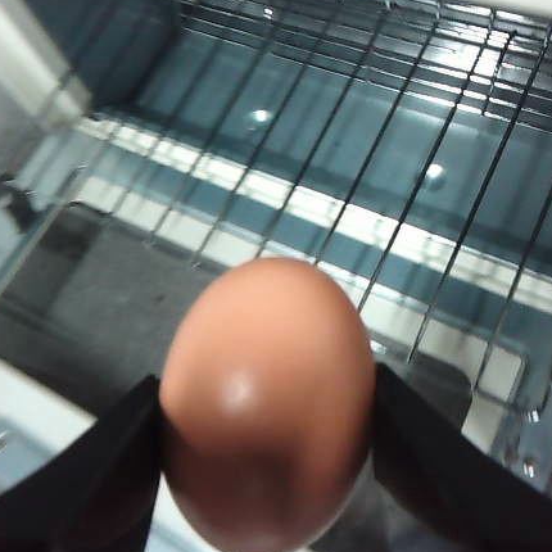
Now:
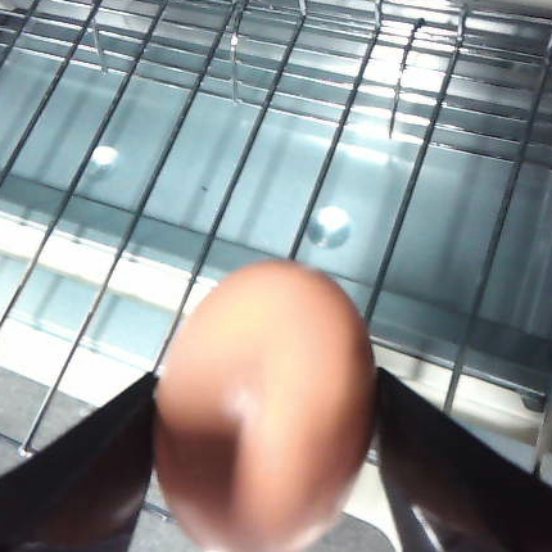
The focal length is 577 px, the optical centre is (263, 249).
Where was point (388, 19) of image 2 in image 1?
[493, 30]
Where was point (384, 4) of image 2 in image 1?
[487, 18]
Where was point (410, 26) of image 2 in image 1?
[506, 35]
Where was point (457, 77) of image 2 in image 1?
[539, 74]
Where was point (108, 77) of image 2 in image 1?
[267, 59]
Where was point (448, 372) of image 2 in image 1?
[514, 272]
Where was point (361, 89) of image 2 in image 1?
[462, 79]
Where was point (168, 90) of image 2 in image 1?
[313, 71]
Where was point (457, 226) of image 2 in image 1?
[528, 182]
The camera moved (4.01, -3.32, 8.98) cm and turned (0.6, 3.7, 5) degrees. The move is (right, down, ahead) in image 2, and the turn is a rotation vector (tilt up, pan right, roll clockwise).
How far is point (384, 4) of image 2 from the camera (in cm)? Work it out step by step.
In image 1: (487, 18)
Lens distortion: small
Corrected for the turn = (487, 18) rotated by (-0.6, -3.7, -5) degrees = (424, 13)
Disparity in x = 424 - 384 = 40 px
Pixels from centre = 424 - 263 = 161 px
Depth = (focal length · move right - pixels from centre · move ahead) / disparity = (577 · 4.01 - 161 · 8.98) / 40 = (2313.77 - 1445.78) / 40 = 867.99 / 40 = 21.7 cm
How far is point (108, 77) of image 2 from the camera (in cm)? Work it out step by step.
In image 1: (267, 59)
Lens distortion: small
Corrected for the turn = (267, 59) rotated by (-0.6, -3.7, -5) degrees = (213, 67)
Disparity in x = 213 - 108 = 105 px
Pixels from centre = 213 - 263 = -50 px
Depth = (focal length · move right - pixels from centre · move ahead) / disparity = (577 · 4.01 - (-50) · 8.98) / 105 = (2313.77 - (-449)) / 105 = 2762.77 / 105 = 26.3 cm
